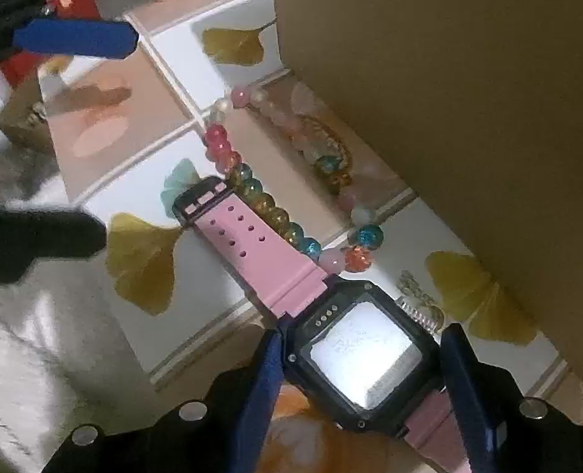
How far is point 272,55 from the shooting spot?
0.732ft

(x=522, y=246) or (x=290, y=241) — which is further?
(x=290, y=241)

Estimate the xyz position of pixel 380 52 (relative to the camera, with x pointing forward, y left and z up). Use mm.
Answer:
(139, -33, 74)

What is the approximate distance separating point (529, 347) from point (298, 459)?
0.340 feet

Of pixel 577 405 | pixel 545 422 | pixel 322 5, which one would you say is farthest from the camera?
pixel 322 5

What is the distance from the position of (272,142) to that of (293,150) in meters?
0.012

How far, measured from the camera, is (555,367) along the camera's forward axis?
12.7 cm

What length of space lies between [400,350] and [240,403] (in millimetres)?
66

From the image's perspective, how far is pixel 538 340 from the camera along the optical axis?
0.133m

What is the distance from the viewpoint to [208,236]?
6.36 inches

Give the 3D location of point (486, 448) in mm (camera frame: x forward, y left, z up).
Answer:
(65, -40, -46)

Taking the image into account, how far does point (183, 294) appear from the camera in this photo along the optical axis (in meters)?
0.160

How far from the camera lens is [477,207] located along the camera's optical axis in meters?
0.138

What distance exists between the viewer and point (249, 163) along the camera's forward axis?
185 mm

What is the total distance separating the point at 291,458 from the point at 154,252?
10.7 cm

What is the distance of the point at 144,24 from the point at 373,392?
0.296 metres

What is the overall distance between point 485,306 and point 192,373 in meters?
0.122

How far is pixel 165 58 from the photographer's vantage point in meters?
0.231

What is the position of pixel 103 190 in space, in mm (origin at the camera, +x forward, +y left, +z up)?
(193, 104, 25)

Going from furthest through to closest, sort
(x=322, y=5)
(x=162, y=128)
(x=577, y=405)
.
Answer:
(x=162, y=128) → (x=322, y=5) → (x=577, y=405)

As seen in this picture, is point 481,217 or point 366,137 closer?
point 481,217

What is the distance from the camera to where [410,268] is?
0.152 meters
